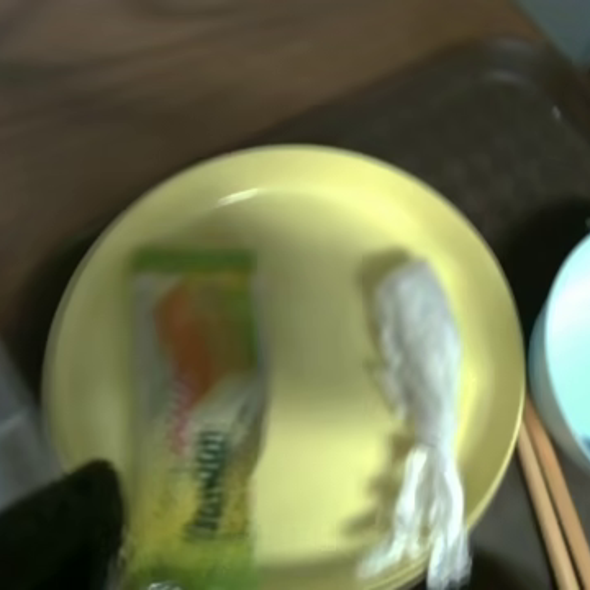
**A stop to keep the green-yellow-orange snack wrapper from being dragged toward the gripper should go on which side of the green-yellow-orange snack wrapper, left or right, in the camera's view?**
Right

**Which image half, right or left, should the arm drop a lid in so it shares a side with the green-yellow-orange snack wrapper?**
Left

